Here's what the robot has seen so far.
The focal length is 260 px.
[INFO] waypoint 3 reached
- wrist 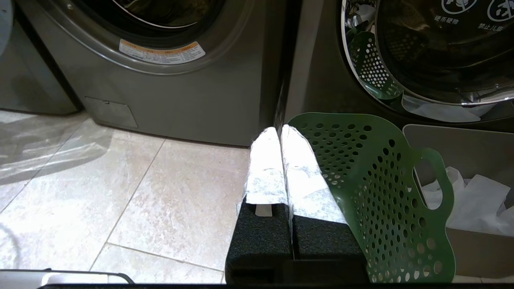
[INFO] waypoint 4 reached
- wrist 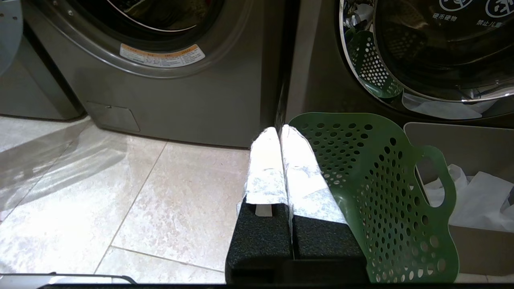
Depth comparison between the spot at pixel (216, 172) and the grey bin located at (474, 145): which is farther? spot at pixel (216, 172)
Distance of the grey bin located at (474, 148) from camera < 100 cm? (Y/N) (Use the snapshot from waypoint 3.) Y
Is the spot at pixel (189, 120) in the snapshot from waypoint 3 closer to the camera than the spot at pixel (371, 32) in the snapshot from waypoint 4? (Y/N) N
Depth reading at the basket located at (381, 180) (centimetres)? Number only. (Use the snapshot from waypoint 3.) 64.8
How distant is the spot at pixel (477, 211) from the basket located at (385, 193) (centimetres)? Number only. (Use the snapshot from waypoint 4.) 19.9
